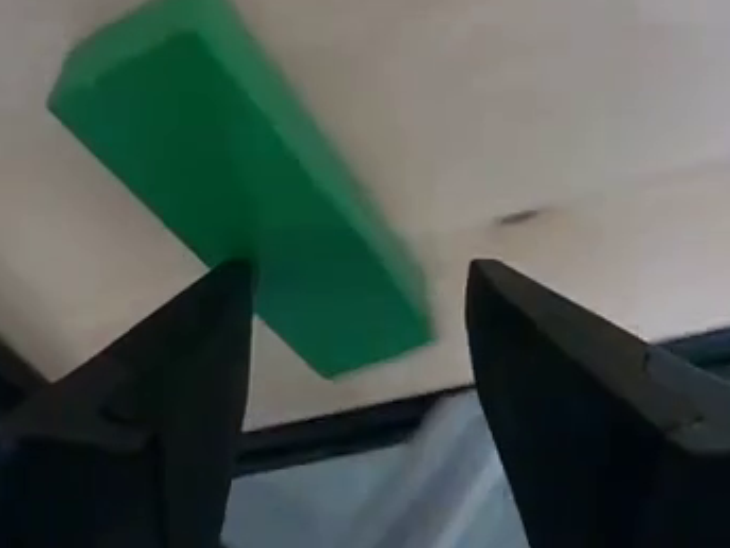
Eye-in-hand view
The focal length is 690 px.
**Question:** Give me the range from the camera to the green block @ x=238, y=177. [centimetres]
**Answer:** 10.5 centimetres

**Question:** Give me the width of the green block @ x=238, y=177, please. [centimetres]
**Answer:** 2.9 centimetres

